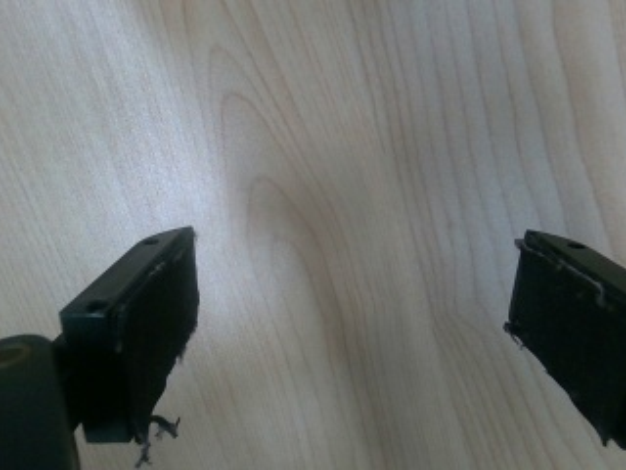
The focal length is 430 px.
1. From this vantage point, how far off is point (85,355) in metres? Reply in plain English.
0.065 metres.
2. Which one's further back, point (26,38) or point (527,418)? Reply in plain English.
Point (527,418).
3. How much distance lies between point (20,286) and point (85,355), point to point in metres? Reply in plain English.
Straight line: 0.110 metres.
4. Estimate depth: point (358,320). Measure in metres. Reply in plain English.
The camera is 0.158 metres from point (358,320).
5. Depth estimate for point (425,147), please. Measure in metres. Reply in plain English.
0.148 metres from the camera.
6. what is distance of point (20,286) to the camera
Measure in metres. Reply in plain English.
Around 0.150 metres.
